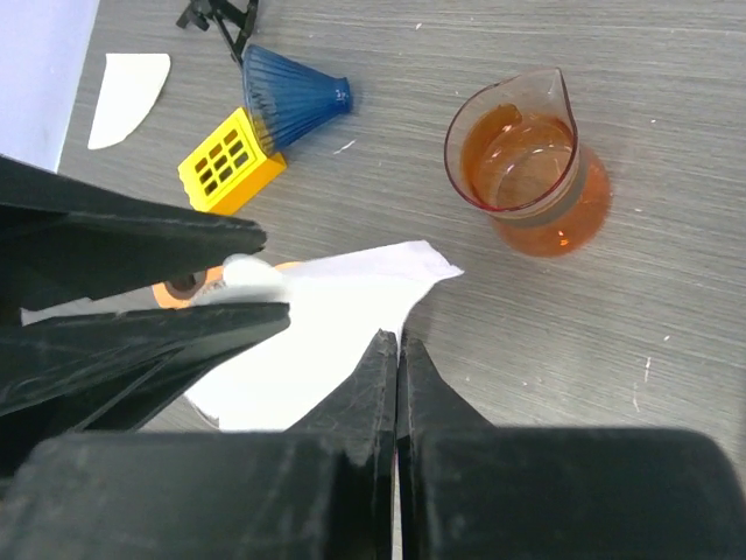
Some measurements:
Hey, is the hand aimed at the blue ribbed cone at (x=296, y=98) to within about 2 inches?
no
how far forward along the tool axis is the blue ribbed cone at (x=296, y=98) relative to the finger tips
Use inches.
About 12.4 inches along the axis.
